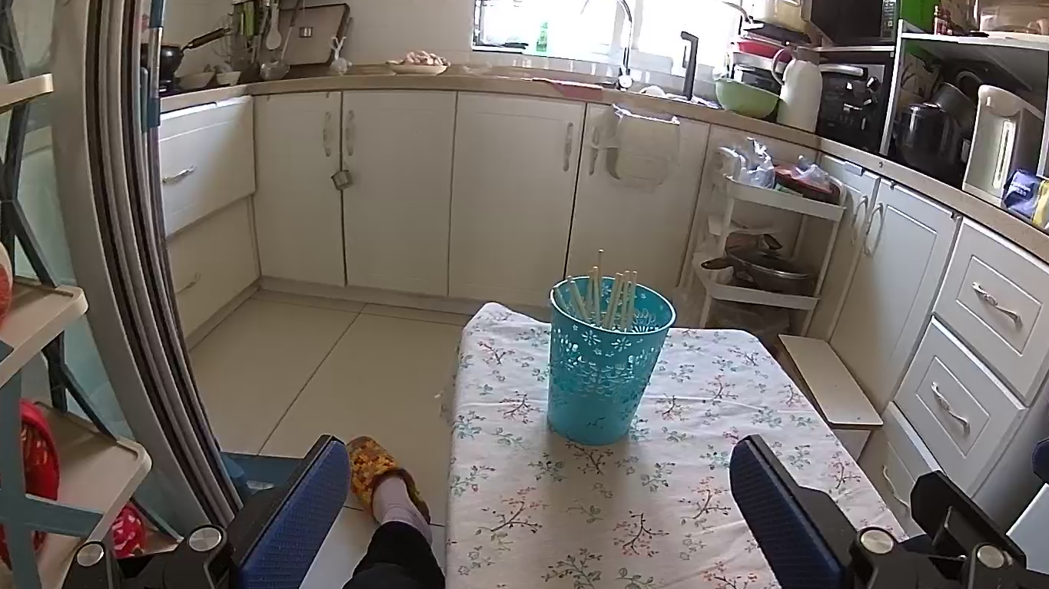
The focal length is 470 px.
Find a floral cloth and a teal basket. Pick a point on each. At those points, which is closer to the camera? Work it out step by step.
Floral cloth: at (589, 561), depth ≈ 37.2 cm
Teal basket: at (598, 371), depth ≈ 46.3 cm
Compare the depths: 37.2 < 46.3
Answer: floral cloth
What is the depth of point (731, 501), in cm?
44.5
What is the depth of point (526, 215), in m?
1.400
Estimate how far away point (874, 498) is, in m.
0.425
